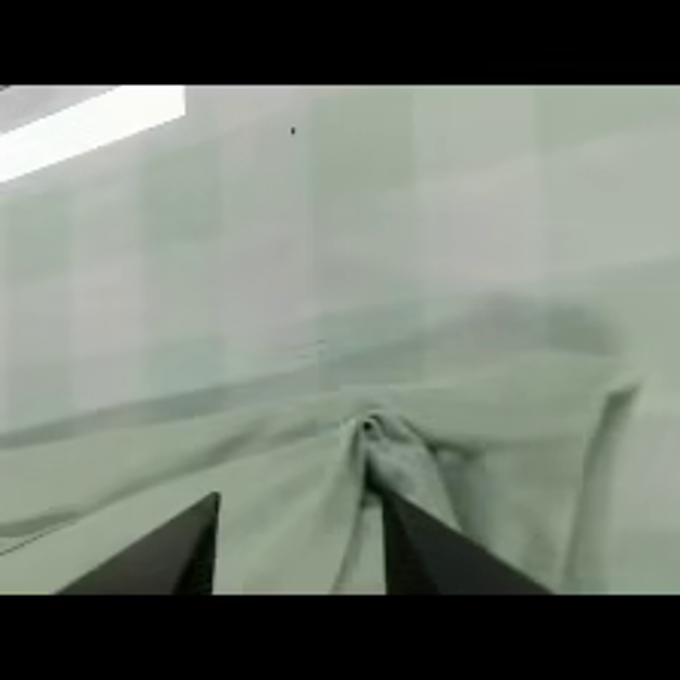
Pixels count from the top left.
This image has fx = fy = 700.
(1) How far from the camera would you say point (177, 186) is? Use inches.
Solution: 11.2in
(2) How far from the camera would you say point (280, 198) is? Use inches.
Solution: 10.3in
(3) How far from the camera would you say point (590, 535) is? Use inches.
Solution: 8.3in
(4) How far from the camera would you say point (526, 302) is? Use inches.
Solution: 8.7in
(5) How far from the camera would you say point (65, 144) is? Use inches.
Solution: 12.4in
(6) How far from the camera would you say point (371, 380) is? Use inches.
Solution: 9.6in
